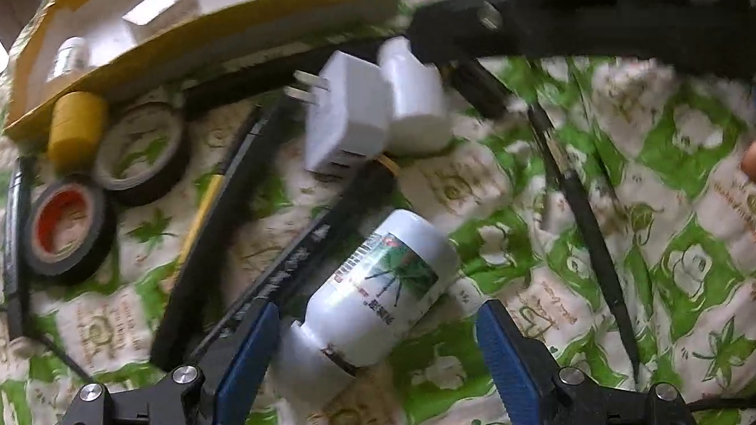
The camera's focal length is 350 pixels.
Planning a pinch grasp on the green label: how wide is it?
Somewhere near 2.8 cm.
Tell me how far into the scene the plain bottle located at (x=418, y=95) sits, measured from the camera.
It's roughly 15.6 cm from the lens.
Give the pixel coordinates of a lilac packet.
I can't find the lilac packet in this picture.
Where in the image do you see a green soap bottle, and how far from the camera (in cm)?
I can't tell, because I don't see any green soap bottle.
